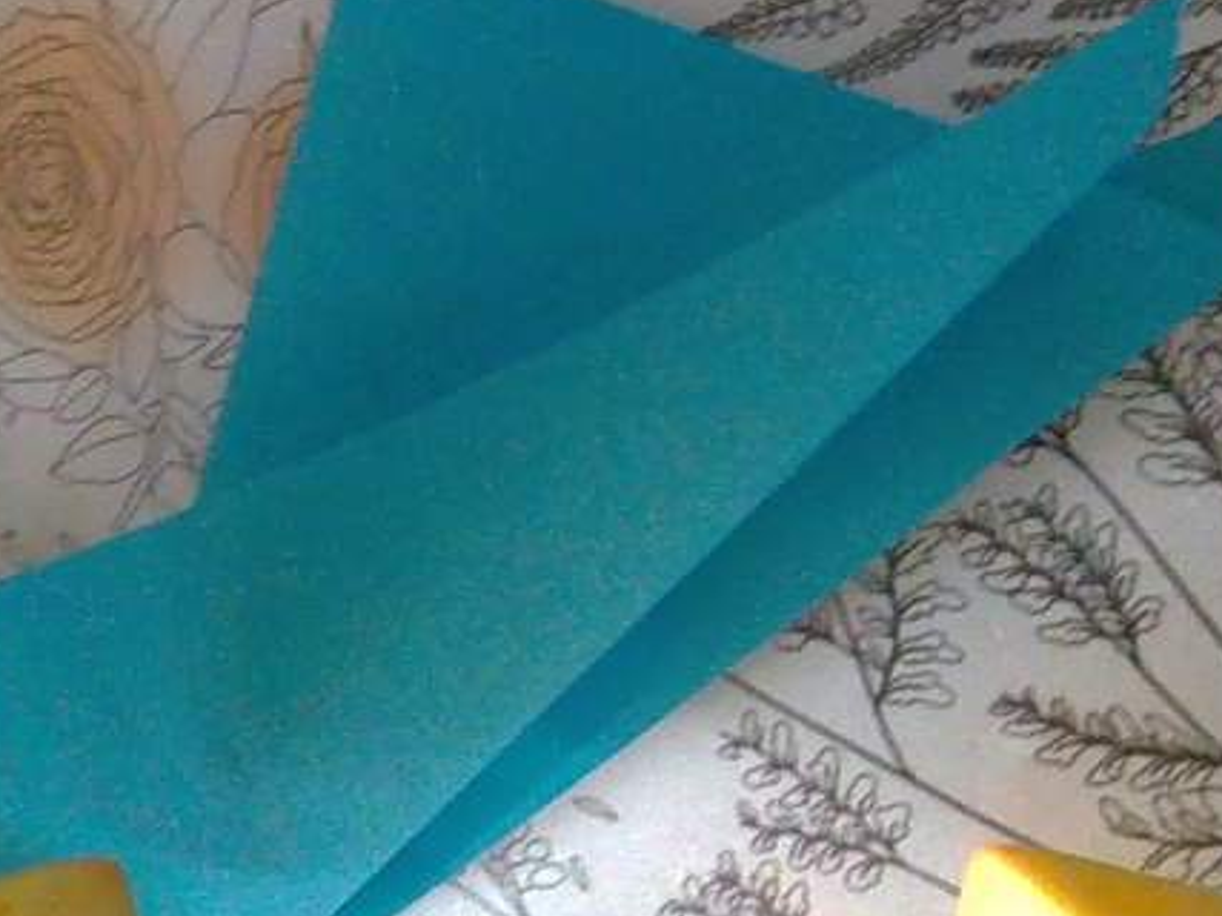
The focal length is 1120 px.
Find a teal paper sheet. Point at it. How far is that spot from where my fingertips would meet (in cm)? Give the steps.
Where the fingertips would meet: at (549, 908), depth: about 9.3 cm
Teal paper sheet: at (645, 324), depth: about 9.6 cm
Forward = object depth - fingertip depth = 9.6 - 9.3 = 0.3 cm
Right of the fingertips: about 0.8 cm
Down from the fingertips: about -4.9 cm
Distance = sqrt(forward^2 + right^2 + down^2) = sqrt(0.3^2 + 0.8^2 + (-4.9)^2) = 5.0 cm
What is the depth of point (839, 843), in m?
0.105
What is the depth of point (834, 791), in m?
0.105
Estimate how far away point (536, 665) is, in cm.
10.2
